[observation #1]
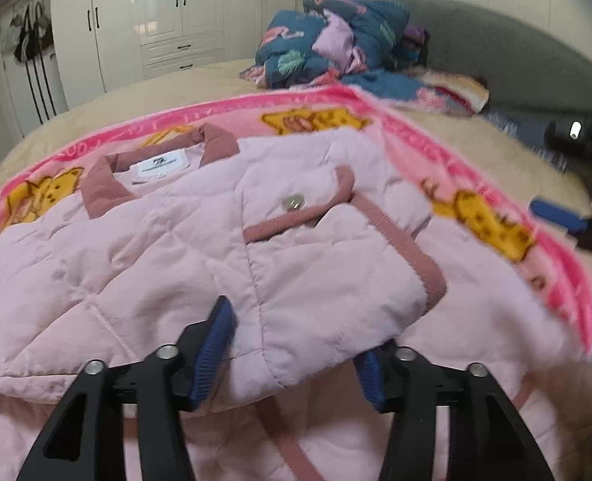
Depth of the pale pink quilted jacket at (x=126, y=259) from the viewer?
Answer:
146 mm.
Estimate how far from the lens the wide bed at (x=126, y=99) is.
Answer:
813 mm.
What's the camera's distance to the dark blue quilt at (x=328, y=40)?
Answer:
741 mm.
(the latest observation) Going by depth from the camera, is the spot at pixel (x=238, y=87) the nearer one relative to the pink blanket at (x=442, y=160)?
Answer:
Nope.
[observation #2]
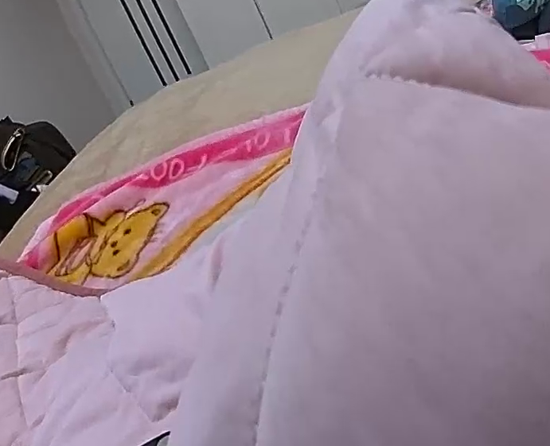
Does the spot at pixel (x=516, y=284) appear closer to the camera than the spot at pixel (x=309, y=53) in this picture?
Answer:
Yep.
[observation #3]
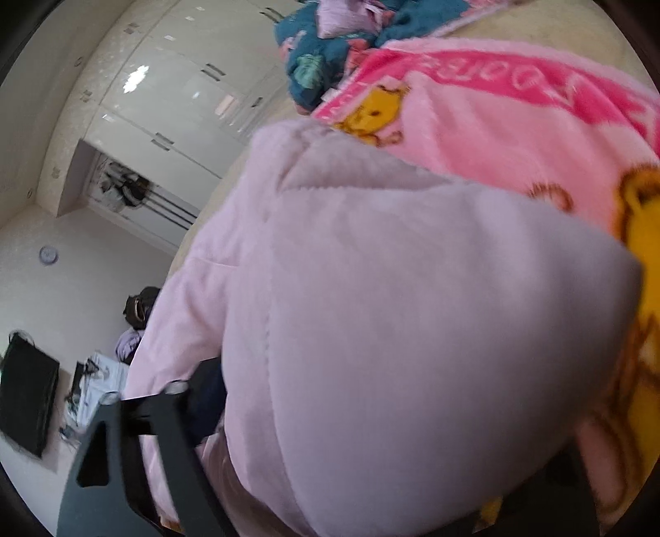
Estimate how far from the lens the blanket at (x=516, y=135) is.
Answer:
116 mm.
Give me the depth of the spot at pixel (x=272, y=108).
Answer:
2018 mm.
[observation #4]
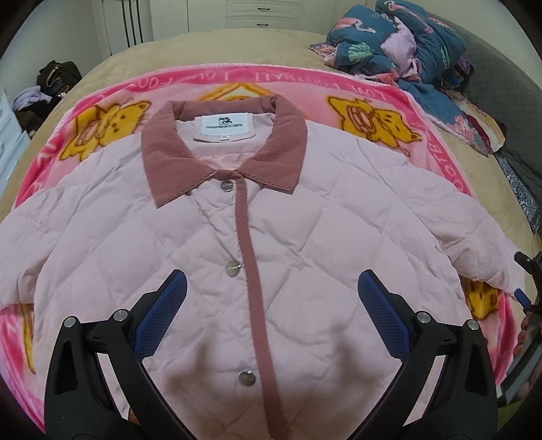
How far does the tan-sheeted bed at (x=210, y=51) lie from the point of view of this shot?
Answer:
619 mm.
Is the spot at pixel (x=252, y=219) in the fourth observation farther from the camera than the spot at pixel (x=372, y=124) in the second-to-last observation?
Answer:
Nope.
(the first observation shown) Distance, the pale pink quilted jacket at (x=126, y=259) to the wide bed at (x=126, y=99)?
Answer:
1093 mm.
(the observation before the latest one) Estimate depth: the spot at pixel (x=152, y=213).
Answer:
2664 mm.
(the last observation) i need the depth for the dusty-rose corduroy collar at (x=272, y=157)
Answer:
248 mm.
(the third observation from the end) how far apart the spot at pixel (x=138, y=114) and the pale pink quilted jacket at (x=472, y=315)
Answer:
1590 mm.
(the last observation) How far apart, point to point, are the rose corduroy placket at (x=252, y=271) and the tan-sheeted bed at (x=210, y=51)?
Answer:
861 mm.
